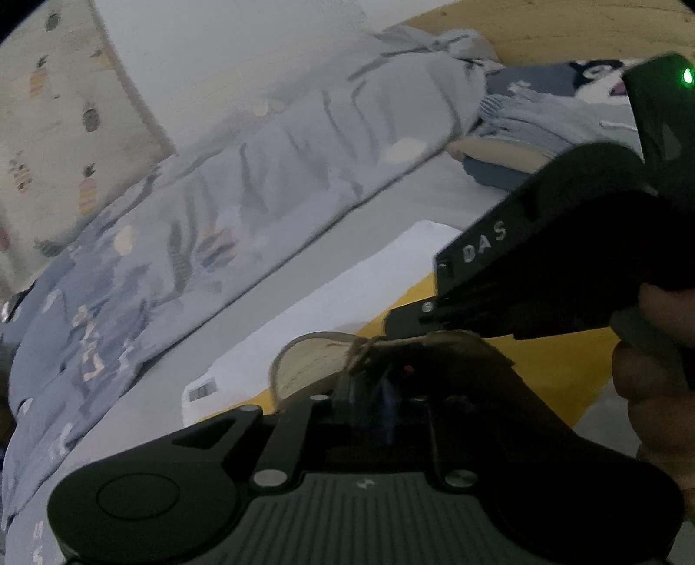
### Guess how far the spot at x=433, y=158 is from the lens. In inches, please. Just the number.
23.8

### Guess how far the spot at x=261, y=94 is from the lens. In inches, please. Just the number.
39.5

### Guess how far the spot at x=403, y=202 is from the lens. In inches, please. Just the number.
19.6

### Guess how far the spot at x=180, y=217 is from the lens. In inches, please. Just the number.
24.3

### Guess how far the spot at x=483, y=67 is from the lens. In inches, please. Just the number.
26.6

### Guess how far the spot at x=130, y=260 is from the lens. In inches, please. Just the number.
22.9

